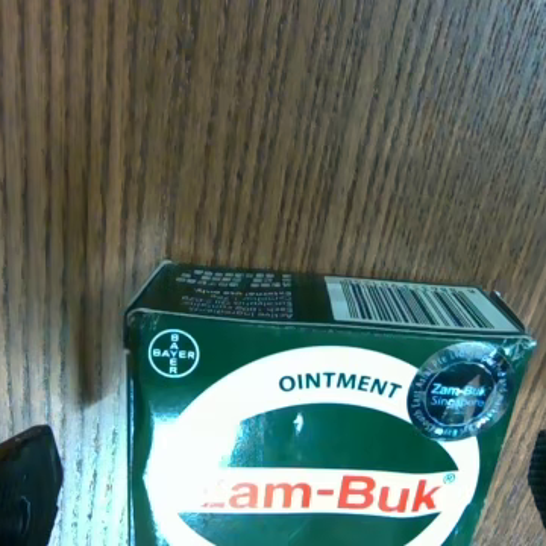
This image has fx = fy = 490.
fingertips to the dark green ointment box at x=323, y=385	24 mm.
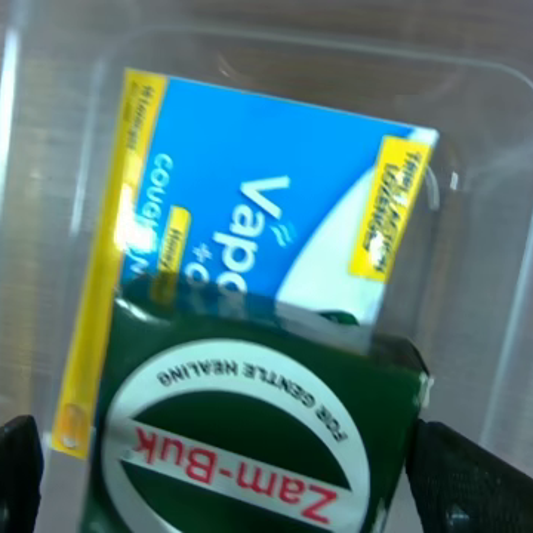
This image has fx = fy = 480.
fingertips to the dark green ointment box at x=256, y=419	6 mm.
